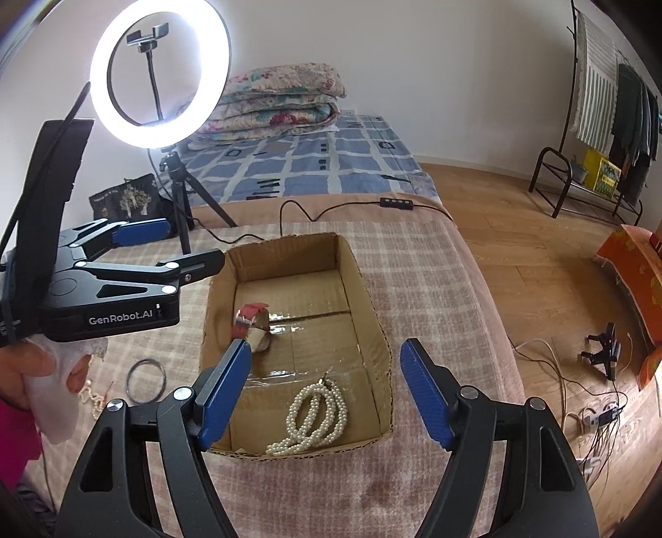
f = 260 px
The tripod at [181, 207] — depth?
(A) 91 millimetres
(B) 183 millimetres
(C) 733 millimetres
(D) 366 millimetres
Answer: D
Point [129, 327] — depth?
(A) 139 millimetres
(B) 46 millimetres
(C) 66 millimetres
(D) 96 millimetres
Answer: D
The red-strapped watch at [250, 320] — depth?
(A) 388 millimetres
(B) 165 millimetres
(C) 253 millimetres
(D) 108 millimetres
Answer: C
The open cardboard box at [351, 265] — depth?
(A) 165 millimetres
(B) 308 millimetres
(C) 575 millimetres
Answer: B
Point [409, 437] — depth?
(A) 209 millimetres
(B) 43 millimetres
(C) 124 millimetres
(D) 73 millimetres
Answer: A
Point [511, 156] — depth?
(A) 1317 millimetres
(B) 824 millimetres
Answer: A
